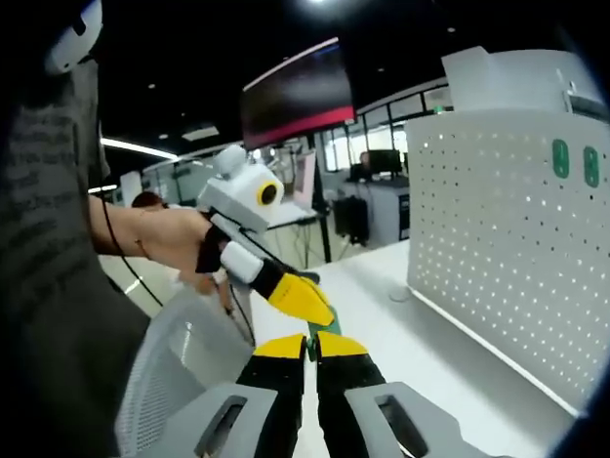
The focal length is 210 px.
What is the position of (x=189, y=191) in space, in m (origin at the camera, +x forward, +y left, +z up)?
(4.792, 3.025, 0.996)

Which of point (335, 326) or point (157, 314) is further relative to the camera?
point (157, 314)

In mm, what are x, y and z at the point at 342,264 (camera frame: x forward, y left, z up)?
(615, -112, -106)

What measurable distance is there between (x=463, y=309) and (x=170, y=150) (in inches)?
246.52

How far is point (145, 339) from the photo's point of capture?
16.4cm

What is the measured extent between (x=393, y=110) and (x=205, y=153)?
15.274 feet

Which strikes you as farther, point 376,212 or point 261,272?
point 376,212

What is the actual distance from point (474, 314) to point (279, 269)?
347 millimetres

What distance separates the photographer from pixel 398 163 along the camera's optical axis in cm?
283.6

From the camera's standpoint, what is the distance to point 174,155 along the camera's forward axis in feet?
15.17

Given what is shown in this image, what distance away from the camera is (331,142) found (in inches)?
205.90

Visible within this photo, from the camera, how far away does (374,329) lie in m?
0.34

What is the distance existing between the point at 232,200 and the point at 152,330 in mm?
192

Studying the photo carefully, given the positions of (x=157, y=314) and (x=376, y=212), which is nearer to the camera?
(x=157, y=314)

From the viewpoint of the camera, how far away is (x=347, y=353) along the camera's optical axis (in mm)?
77

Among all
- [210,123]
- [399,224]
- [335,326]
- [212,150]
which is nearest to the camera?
[335,326]

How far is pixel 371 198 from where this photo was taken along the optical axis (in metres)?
2.57

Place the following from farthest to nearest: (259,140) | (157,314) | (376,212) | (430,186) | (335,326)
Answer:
(376,212), (259,140), (430,186), (157,314), (335,326)

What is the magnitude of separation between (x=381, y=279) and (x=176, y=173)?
5696 mm

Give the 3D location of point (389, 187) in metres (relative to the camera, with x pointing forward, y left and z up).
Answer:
(2.286, -1.004, 0.494)

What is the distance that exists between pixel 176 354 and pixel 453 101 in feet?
10.56

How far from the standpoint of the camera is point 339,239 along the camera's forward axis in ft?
9.72

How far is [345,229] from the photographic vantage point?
2.75 m
